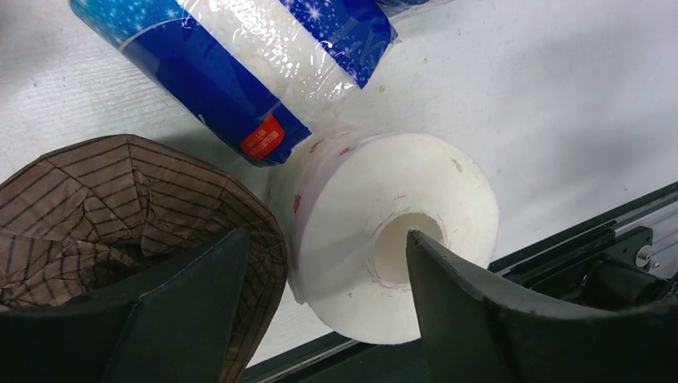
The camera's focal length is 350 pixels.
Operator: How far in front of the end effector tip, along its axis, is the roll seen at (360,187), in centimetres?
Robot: 2
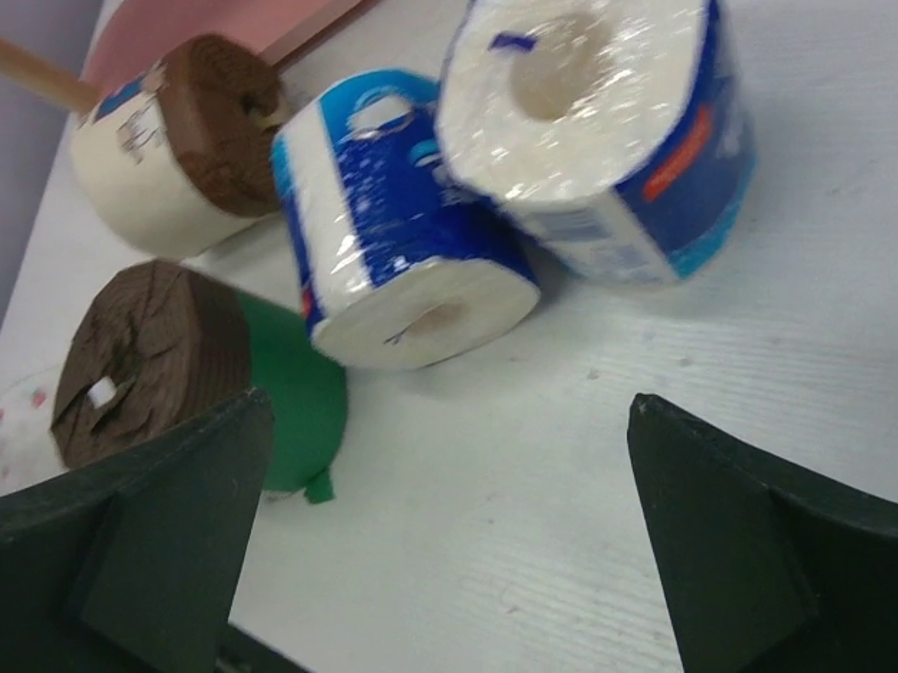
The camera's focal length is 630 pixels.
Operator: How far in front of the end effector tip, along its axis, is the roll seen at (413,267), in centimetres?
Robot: 9
